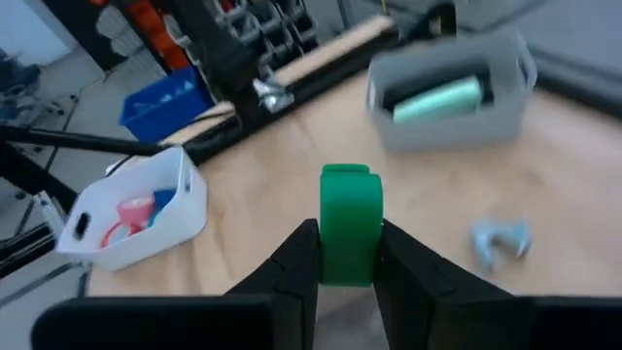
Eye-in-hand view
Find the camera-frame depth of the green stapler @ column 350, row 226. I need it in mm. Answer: 88
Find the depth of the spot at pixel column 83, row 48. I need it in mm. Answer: 3893
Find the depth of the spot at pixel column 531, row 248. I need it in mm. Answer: 307
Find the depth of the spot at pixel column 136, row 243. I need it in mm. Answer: 451
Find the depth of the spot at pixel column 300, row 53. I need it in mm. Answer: 2204
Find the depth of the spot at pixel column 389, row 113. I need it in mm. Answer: 480
